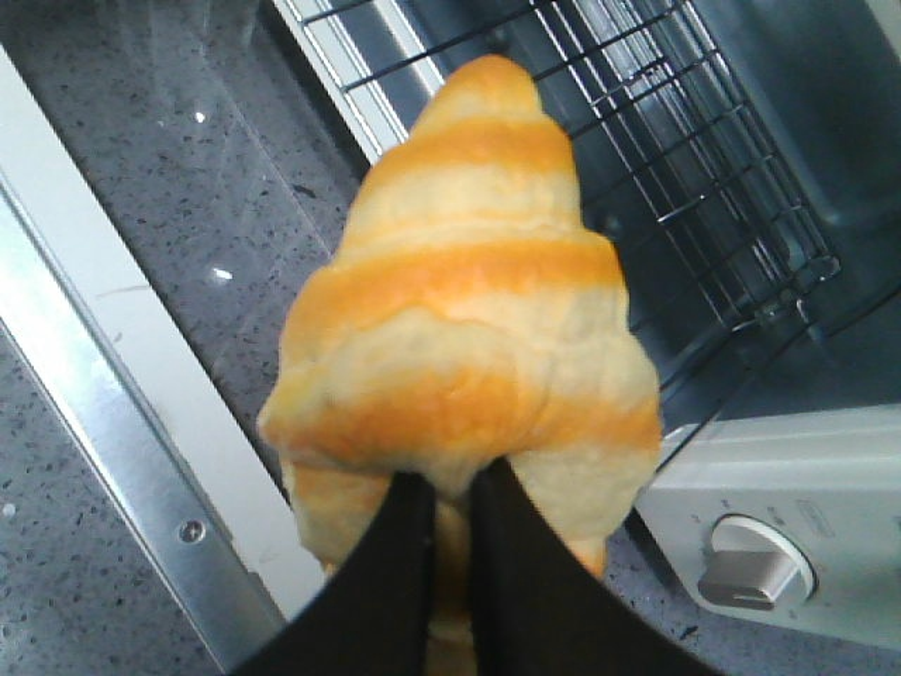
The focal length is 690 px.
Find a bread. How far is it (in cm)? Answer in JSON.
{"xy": [461, 338], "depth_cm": 10.7}
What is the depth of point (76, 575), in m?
0.214
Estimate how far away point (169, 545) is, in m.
0.196
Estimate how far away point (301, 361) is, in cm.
11.7
